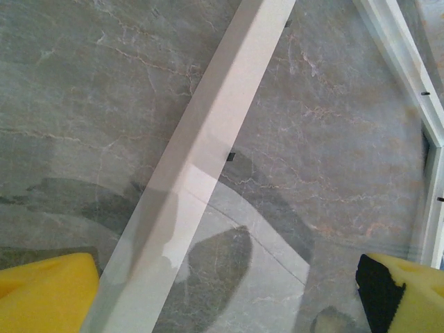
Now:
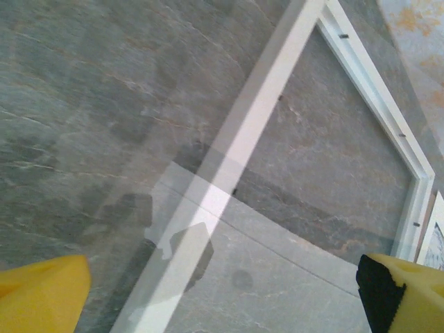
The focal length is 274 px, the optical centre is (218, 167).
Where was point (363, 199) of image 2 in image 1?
[386, 174]
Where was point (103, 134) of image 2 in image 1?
[32, 70]
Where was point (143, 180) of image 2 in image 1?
[107, 145]
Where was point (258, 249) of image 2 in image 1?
[272, 239]
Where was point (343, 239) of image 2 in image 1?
[367, 223]
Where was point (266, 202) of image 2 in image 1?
[280, 178]
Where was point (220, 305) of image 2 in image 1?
[227, 318]
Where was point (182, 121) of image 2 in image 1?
[161, 61]
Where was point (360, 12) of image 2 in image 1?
out of view
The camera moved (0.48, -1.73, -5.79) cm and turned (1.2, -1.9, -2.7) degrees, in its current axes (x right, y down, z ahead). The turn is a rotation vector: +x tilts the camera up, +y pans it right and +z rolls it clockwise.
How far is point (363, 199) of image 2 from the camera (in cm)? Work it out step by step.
Same point in image 1: (386, 174)
Lens distortion: small
Without the rotation = (386, 174) rotated by (-1.2, 1.9, 2.7) degrees = (398, 188)
Shift in x = 398 - 363 = 35 px
Pixels from centre = 398 - 218 = 180 px
Depth = (focal length * move right - pixels from centre * move ahead) / shift = (274 * 0.48 - 180 * (-5.79)) / 35 = (131.52 - (-1042.2)) / 35 = 1173.72 / 35 = 33.5 cm
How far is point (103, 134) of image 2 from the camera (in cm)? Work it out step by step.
Same point in image 1: (32, 70)
Lens distortion: small
Without the rotation = (32, 70) rotated by (-1.2, 1.9, 2.7) degrees = (51, 70)
Shift in y = 70 - 134 = -64 px
Pixels from centre = 70 - 167 = -97 px
Depth = (focal length * move down - pixels from centre * move ahead) / shift = (274 * (-1.73) - (-97) * (-5.79)) / (-64) = (-474.02 - 561.63) / (-64) = -1035.65 / (-64) = 16.2 cm
